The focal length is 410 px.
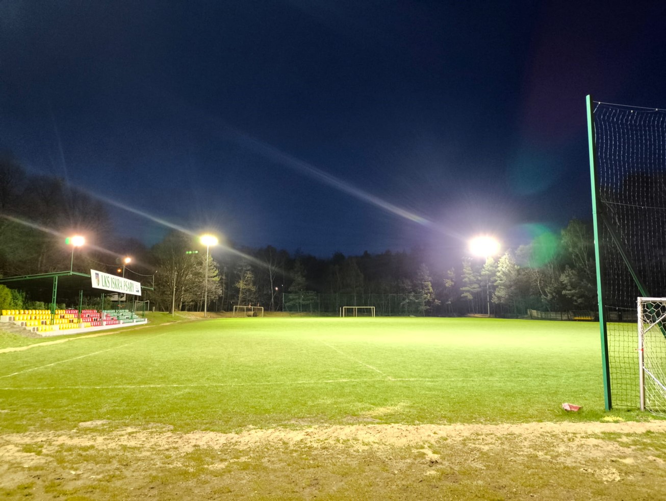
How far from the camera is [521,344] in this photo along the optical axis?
16141 millimetres

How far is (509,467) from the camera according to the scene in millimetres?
3875

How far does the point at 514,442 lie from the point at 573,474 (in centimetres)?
88

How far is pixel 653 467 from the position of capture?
391 centimetres

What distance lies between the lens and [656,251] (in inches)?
1293

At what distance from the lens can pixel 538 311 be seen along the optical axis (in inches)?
2057

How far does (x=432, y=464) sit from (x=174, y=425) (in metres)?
3.23

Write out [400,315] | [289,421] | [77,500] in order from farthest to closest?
[400,315]
[289,421]
[77,500]

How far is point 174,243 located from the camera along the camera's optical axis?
58719 millimetres

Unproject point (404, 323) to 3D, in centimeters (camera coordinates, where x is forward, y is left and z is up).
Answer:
(3578, -628, -643)

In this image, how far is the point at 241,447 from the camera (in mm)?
4418

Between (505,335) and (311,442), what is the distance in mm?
18976

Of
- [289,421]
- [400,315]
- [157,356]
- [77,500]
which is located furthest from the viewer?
[400,315]

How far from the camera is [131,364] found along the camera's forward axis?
10508 mm

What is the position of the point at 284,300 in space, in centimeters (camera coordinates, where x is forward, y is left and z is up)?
(6506, 781, -793)

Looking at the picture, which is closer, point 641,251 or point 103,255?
point 641,251

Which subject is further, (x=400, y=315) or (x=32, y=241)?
(x=400, y=315)

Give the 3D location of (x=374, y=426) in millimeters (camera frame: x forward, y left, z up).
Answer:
(5176, -524, -2245)

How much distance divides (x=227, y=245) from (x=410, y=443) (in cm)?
7560

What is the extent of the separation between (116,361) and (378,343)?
956 centimetres

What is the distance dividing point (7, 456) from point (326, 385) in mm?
4955

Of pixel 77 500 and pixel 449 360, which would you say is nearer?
pixel 77 500

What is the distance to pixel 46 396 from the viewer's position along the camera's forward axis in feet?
22.5
